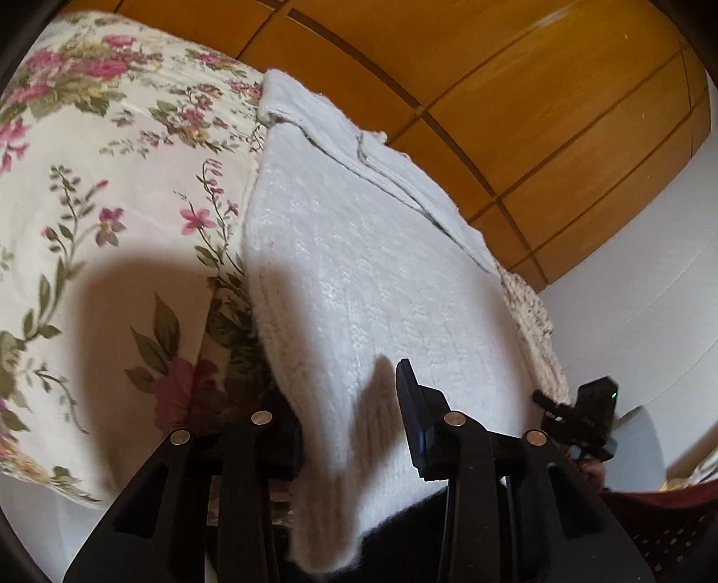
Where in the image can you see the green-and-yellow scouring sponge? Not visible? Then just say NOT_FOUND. NOT_FOUND
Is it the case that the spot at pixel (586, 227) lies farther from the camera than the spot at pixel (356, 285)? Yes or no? yes
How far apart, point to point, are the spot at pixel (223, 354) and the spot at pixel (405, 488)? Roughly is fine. Looks like 96 mm.
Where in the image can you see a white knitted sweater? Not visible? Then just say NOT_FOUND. (359, 269)
